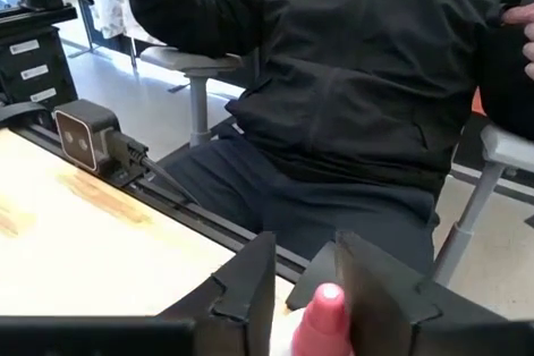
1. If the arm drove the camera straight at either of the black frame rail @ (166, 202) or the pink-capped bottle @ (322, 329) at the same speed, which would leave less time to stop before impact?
The pink-capped bottle
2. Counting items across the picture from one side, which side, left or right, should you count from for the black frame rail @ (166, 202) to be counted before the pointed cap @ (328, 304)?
Left
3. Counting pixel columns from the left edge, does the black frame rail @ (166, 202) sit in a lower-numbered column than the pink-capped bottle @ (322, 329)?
Yes
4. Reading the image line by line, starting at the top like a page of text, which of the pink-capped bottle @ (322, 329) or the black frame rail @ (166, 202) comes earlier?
The black frame rail
